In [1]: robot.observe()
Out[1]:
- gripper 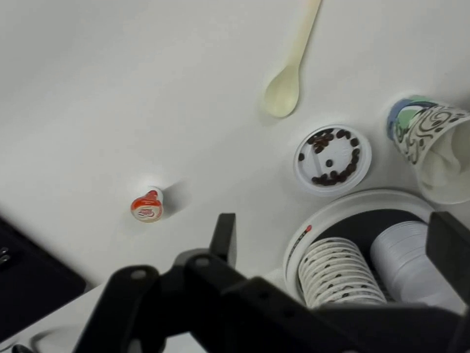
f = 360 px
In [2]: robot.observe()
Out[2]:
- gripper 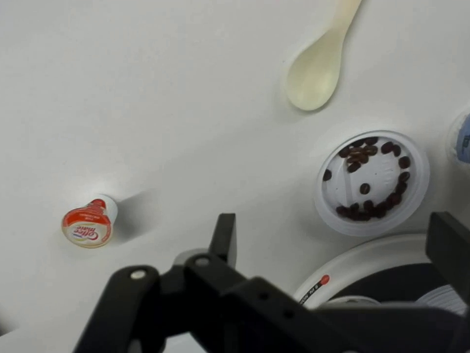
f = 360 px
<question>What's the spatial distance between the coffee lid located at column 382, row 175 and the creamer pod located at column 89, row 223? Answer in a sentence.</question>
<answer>distance from the coffee lid located at column 382, row 175 to the creamer pod located at column 89, row 223 is roughly 22.5 centimetres</answer>
